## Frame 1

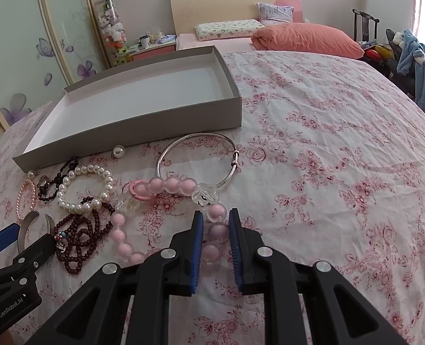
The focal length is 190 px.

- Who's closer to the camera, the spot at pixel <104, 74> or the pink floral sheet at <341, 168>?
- Between the pink floral sheet at <341, 168> and the spot at pixel <104, 74>, the nearer to the camera turns out to be the pink floral sheet at <341, 168>.
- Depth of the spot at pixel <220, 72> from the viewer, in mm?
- The spot at pixel <220, 72> lies at roughly 250 millimeters from the camera.
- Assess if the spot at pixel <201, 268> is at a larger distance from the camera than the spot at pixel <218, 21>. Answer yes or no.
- No
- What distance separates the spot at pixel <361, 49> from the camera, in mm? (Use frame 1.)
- The image puts the spot at pixel <361, 49> at a depth of 791 millimeters.
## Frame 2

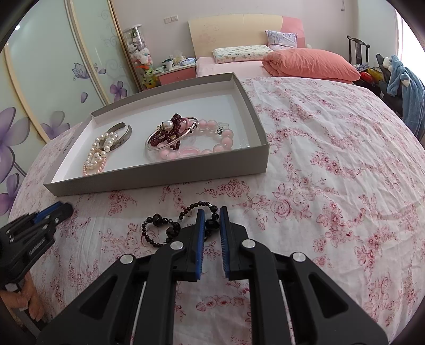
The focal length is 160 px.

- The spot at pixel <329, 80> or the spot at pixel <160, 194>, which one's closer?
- Between the spot at pixel <160, 194> and the spot at pixel <329, 80>, the one closer to the camera is the spot at pixel <160, 194>.
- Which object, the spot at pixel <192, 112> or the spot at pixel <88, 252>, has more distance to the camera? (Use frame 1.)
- Measured from the camera, the farther of the spot at pixel <192, 112> and the spot at pixel <88, 252> is the spot at pixel <192, 112>.
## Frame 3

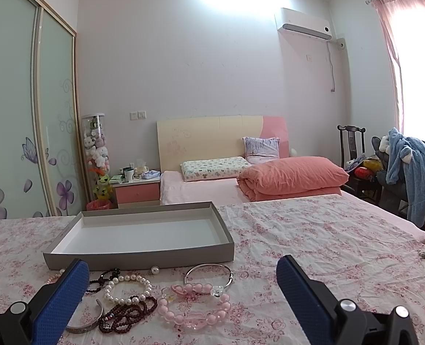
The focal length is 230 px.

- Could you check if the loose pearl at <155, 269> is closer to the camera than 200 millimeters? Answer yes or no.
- No
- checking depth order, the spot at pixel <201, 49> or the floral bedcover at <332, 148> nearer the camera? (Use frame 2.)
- Of the spot at pixel <201, 49> and the floral bedcover at <332, 148>, the lower depth value goes to the floral bedcover at <332, 148>.
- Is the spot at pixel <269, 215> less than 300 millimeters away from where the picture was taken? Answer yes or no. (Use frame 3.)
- No
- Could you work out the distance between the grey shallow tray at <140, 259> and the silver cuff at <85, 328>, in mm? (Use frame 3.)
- Going straight from the grey shallow tray at <140, 259> to the silver cuff at <85, 328> covers 141 millimeters.
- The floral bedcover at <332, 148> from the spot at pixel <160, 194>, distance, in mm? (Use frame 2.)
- From the floral bedcover at <332, 148> to the spot at pixel <160, 194> it is 197 millimeters.
